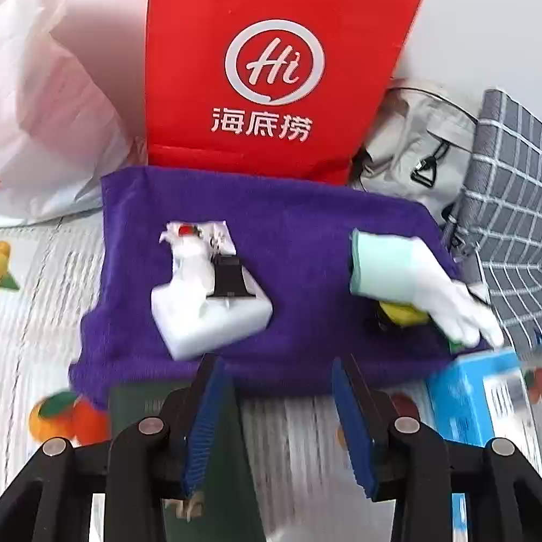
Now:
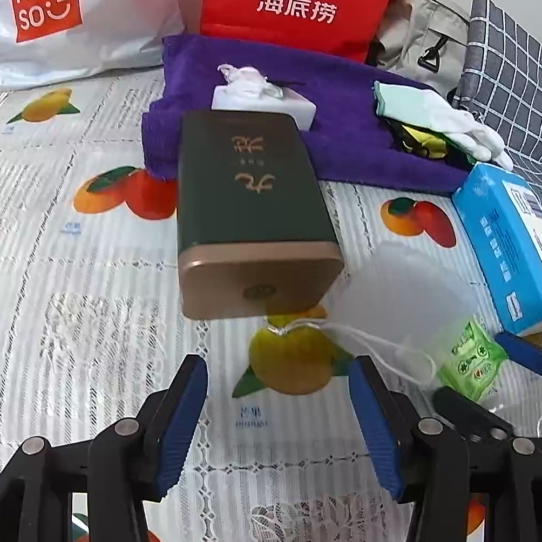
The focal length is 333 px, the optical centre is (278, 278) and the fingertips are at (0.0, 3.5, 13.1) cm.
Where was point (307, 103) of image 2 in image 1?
[262, 303]
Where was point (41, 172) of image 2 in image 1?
out of view
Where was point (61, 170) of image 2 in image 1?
[10, 381]
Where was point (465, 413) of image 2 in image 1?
out of view
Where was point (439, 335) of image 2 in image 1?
out of view
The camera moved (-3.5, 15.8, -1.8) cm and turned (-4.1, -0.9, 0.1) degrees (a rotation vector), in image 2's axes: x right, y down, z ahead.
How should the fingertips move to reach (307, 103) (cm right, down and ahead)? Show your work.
Match in image 1: (262, 303)
Lens distortion: too large to triangulate
Estimated depth ≈ 26.7 cm
Right of the camera ≈ 2.6 cm
Down from the camera ≈ -15.6 cm
From the fingertips = (right, down, depth) - fingertips = (2.6, -15.6, 26.7) - (0.0, 3.5, 13.1) = (2.6, -19.1, 13.6) cm
Between the fingers? no
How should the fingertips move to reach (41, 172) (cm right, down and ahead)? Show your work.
Match in image 1: out of view, so can't triangulate
Estimated depth ≈ 21.4 cm
Right of the camera ≈ -19.6 cm
Down from the camera ≈ -8.8 cm
From the fingertips = (right, down, depth) - fingertips = (-19.6, -8.8, 21.4) - (0.0, 3.5, 13.1) = (-19.6, -12.3, 8.3) cm
Between the fingers? no
